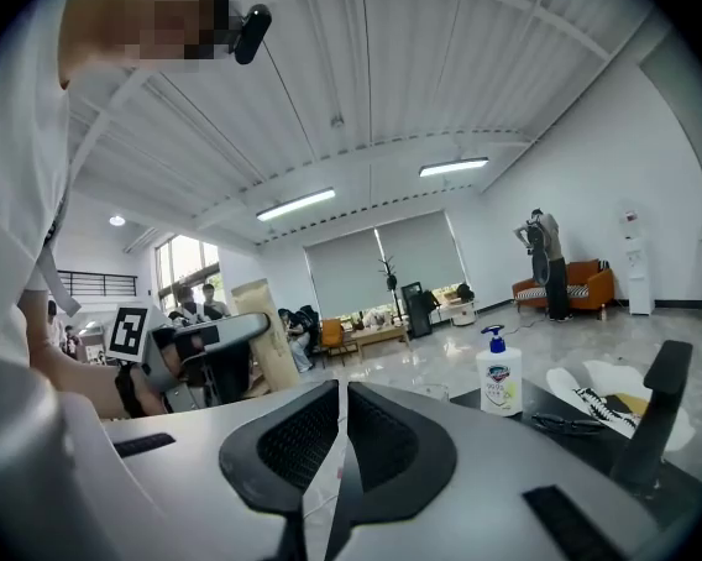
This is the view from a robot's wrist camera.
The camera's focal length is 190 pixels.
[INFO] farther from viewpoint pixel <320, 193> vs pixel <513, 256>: pixel <513, 256>
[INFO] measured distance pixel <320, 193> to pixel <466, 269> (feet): 11
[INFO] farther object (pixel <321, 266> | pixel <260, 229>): pixel <321, 266>
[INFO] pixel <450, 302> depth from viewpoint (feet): 12
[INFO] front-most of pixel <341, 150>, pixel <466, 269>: pixel <341, 150>
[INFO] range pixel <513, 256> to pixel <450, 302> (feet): 6
